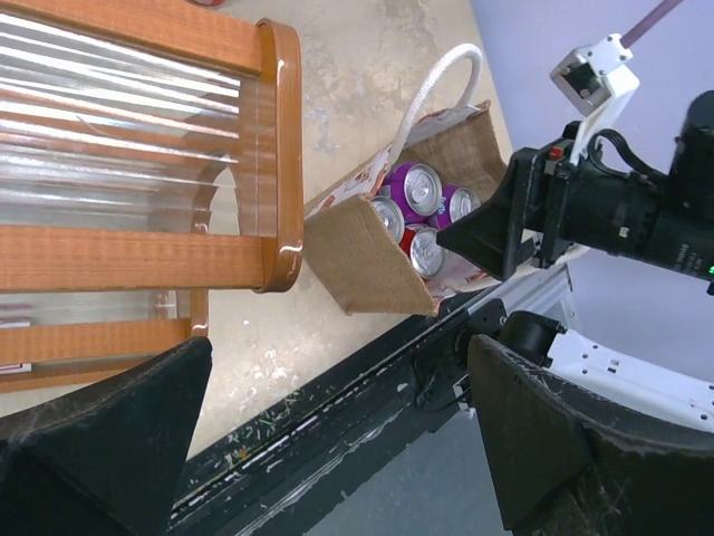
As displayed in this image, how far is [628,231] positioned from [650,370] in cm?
24.6

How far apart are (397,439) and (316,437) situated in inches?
4.73

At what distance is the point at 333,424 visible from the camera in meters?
0.517

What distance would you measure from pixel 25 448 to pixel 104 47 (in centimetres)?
13.1

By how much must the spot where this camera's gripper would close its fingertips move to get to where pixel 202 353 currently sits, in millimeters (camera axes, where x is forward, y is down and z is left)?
(-4, 2, 45)

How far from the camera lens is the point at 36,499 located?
0.073 m

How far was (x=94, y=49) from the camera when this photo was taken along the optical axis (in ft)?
0.469

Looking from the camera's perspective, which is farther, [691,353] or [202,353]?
[691,353]

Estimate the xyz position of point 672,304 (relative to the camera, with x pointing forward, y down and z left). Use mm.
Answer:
(677, 51, -489)

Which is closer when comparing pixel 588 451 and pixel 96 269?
pixel 588 451

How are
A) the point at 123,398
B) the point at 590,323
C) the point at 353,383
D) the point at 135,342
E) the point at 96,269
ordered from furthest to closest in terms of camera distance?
the point at 590,323 > the point at 353,383 > the point at 135,342 > the point at 96,269 > the point at 123,398

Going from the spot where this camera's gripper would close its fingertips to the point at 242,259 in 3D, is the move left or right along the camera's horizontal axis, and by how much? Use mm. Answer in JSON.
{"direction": "left", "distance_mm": 37}

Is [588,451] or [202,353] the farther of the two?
[202,353]

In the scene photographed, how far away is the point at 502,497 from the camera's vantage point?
110mm

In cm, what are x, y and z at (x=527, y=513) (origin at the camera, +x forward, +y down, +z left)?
(9.3, 5.2, -3.6)

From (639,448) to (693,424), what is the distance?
1.564 ft

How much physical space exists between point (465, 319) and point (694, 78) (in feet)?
1.403

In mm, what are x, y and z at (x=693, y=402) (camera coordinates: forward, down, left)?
(425, 129, -328)

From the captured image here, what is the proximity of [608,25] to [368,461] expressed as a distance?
669 millimetres

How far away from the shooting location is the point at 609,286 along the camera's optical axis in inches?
29.39

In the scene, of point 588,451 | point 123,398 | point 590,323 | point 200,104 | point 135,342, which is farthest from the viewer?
point 590,323

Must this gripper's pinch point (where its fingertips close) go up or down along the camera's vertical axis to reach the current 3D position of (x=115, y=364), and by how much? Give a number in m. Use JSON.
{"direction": "down", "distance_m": 0.056}

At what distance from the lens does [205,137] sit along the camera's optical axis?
0.550 ft

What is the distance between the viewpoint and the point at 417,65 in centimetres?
61.3

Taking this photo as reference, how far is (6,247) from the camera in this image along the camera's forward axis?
0.125 meters

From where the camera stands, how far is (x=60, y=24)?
0.442 feet

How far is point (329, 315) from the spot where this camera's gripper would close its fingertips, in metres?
0.377
